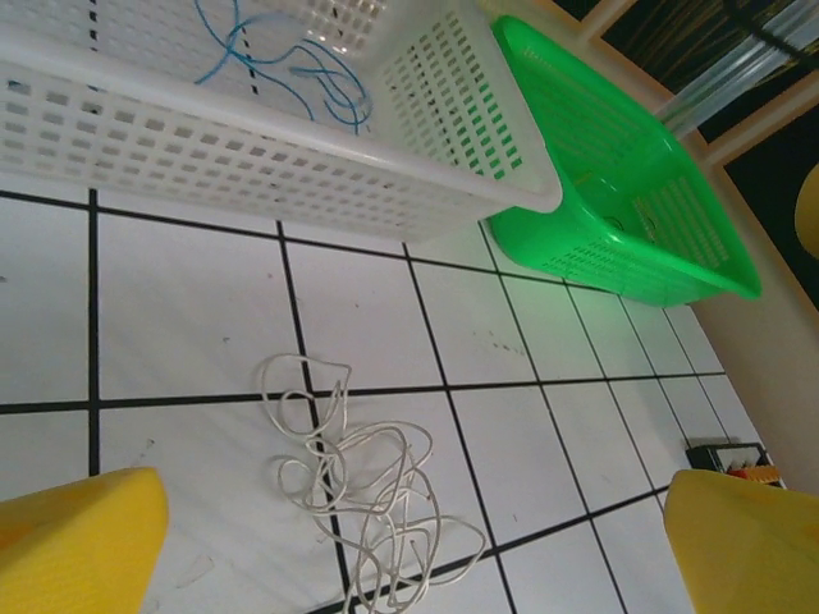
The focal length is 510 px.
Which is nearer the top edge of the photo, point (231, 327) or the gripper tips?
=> Point (231, 327).
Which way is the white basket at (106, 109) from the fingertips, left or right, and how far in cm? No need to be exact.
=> Left: 11 centimeters.
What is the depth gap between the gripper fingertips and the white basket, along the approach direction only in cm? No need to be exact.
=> 13 centimeters.
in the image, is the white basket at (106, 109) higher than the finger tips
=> Yes.
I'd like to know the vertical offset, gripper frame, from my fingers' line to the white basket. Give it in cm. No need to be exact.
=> Up: 6 centimeters.
